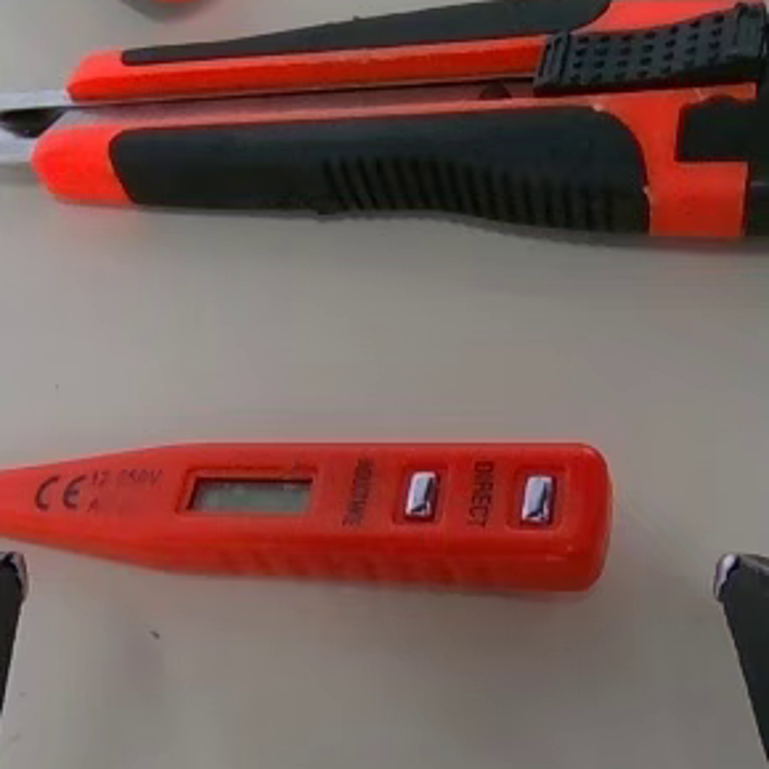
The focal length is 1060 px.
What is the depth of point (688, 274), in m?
0.141
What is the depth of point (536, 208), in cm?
14.6
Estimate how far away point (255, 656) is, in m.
0.130
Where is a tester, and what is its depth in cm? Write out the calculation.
Pixel: (266, 510)
Edges: (217, 446), (217, 571)
Apparent size = 571 − 446 = 125 px
Physical size ≈ 1.6 cm
Depth = focal length × physical size ÷ apparent size = 1060 × 1.6 ÷ 125 = 13.6 cm
